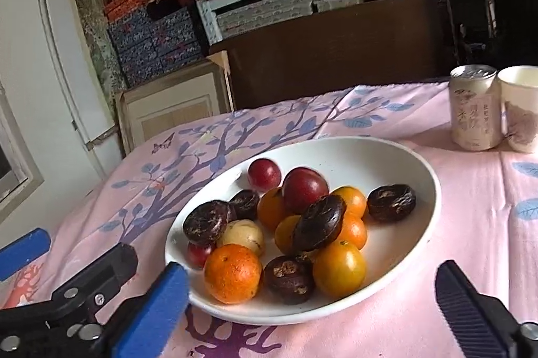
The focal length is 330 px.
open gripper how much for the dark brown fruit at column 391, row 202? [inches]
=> 1.6 inches
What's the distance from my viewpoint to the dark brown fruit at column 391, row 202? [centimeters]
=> 26.2 centimeters
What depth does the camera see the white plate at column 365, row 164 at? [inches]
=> 13.9 inches
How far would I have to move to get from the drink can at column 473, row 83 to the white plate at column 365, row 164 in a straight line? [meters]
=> 0.150 meters
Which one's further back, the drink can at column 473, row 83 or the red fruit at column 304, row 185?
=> The drink can
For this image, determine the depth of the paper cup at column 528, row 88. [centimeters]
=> 26.1 centimeters
